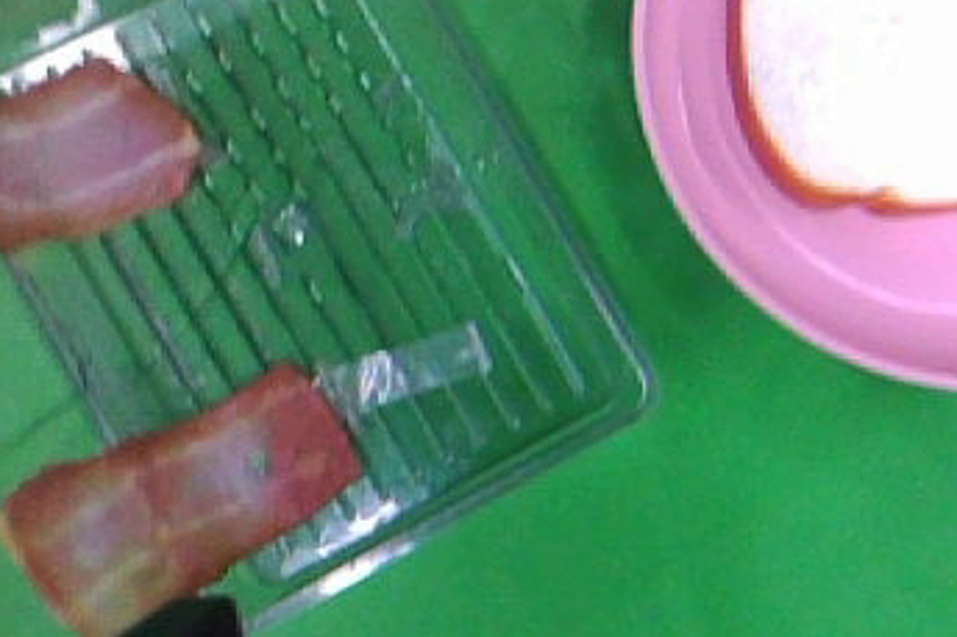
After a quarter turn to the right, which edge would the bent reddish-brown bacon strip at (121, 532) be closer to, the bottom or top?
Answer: top
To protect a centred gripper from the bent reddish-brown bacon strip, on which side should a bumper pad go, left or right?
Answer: left
